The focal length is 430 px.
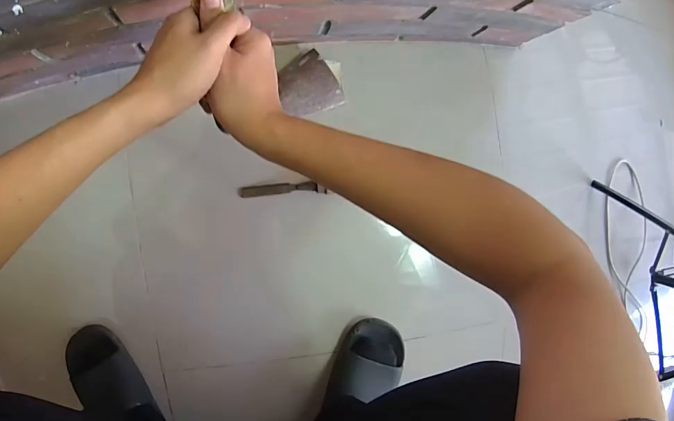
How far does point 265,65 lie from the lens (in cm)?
35.1

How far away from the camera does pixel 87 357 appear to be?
0.547 meters

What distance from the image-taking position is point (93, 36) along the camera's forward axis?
1.370 feet

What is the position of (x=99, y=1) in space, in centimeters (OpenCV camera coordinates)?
(-22.3, -22.1, 34.4)

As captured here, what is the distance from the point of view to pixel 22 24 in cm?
32.1

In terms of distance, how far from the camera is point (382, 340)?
624 millimetres

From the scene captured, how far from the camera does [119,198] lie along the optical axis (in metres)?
0.558

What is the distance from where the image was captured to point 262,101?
345 millimetres

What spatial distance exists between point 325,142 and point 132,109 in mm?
151

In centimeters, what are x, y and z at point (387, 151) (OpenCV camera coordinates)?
(4.0, -4.7, 33.4)

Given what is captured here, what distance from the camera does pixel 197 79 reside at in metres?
0.307

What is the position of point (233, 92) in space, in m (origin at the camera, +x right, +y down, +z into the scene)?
(-0.081, -0.097, 0.331)

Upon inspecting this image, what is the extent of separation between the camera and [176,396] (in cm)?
59.2
